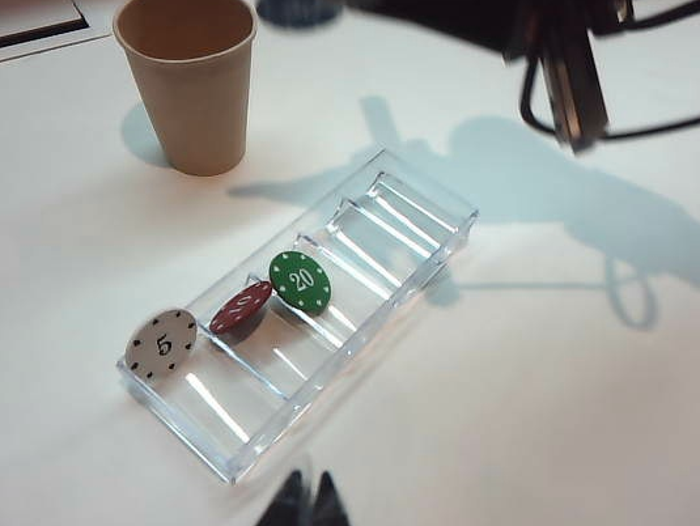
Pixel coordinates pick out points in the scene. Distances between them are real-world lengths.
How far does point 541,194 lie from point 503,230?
4.8 cm

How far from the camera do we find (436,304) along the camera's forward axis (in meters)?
0.34

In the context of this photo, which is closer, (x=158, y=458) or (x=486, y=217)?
(x=158, y=458)

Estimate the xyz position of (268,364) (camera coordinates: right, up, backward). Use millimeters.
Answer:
(-42, -53, -310)

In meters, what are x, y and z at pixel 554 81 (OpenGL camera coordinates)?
(0.076, 0.067, -0.219)

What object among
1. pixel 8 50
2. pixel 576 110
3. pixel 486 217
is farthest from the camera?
pixel 8 50

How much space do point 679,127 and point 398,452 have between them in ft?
1.16

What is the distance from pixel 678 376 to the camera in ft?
1.08

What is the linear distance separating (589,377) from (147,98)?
29.2 centimetres

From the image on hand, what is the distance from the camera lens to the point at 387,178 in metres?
0.40

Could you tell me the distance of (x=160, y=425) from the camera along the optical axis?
287mm

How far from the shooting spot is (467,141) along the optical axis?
1.413ft

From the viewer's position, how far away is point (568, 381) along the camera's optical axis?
0.32 metres

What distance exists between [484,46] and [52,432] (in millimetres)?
260

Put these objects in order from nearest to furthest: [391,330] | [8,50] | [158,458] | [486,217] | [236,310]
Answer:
1. [158,458]
2. [236,310]
3. [391,330]
4. [486,217]
5. [8,50]

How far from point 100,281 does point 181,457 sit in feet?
0.37

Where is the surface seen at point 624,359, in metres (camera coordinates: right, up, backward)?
(0.155, -0.054, -0.334)

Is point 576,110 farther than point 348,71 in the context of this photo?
No

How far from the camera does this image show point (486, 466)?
290 mm

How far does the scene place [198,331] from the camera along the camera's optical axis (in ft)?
1.03

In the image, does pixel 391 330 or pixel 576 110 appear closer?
pixel 576 110

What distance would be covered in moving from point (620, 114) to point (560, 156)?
3.17 inches

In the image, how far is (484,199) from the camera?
0.40 m
